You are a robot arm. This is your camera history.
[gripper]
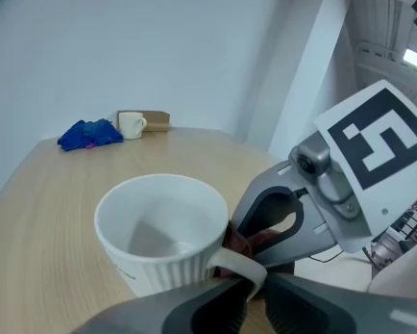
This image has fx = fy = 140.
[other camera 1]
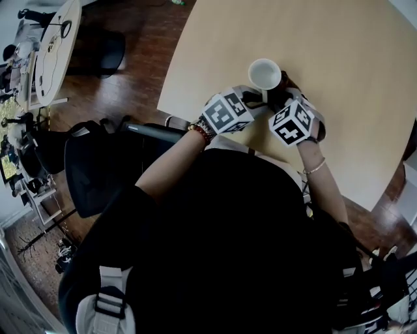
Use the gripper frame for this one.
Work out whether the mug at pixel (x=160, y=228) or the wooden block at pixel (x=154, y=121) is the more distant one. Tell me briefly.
The wooden block is more distant.
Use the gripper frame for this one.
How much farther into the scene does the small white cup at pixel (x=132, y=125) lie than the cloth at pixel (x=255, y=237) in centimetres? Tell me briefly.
Around 40.6 cm deeper.
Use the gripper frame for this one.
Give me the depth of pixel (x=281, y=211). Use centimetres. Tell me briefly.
It's 14.3 cm away.
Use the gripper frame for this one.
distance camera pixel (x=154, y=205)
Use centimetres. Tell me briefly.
That's 14.5 cm.
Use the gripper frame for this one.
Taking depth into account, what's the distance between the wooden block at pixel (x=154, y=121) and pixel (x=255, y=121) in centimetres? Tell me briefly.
84.4 cm
